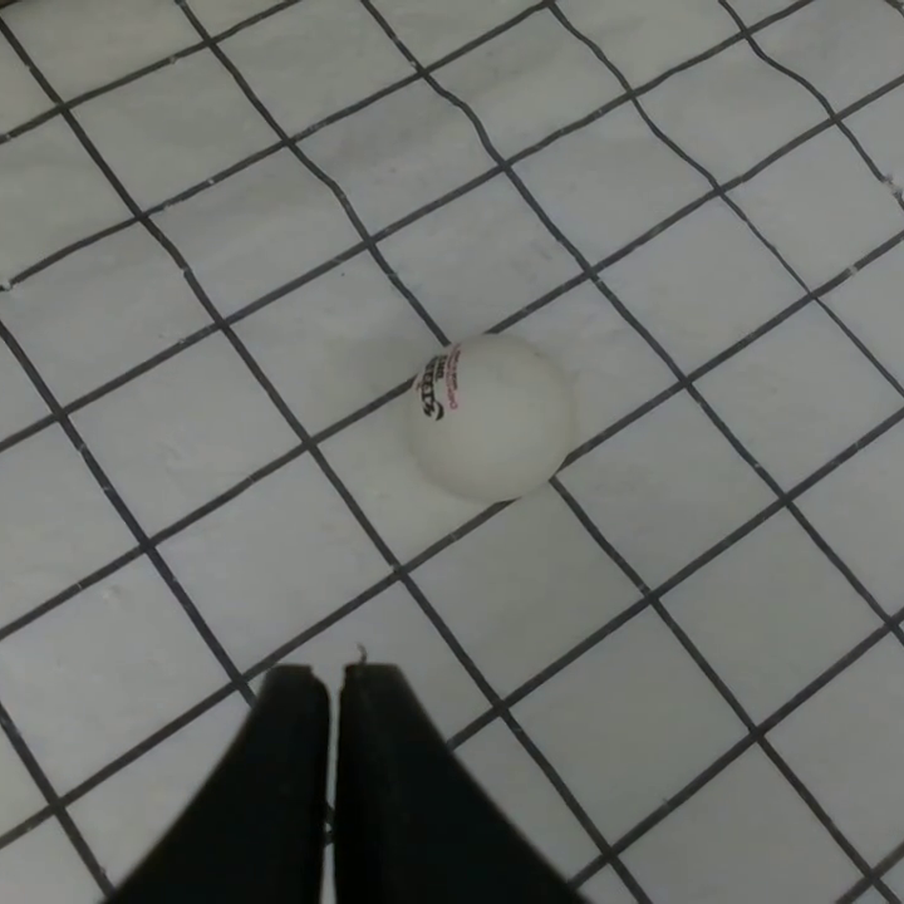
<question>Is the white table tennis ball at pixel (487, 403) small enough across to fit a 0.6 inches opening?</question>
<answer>No</answer>
